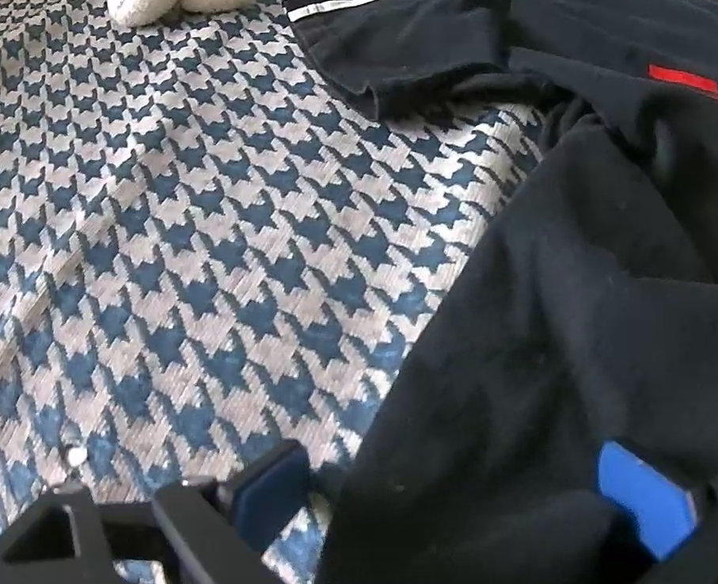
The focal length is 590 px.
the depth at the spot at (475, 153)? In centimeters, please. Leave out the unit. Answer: 23.6
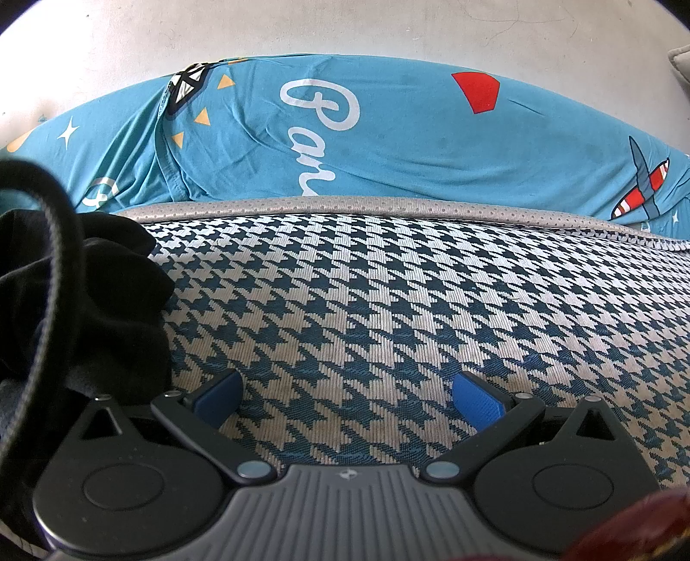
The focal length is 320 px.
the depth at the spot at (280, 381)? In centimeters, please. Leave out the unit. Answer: 15.0
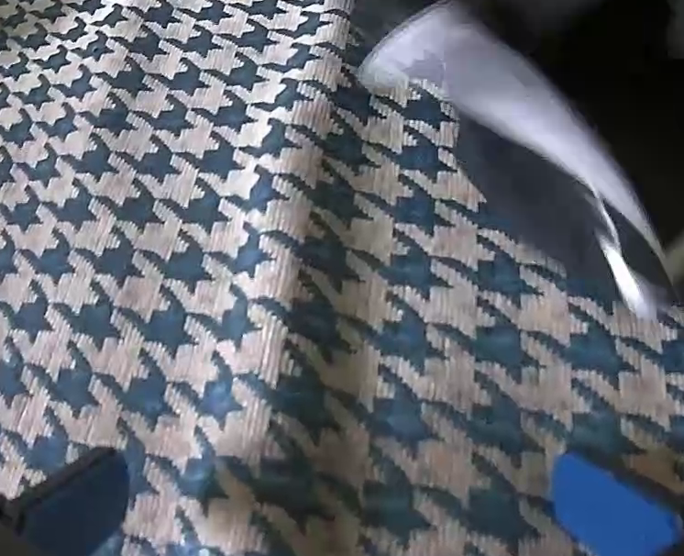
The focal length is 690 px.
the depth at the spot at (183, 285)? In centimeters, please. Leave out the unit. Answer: 20.1
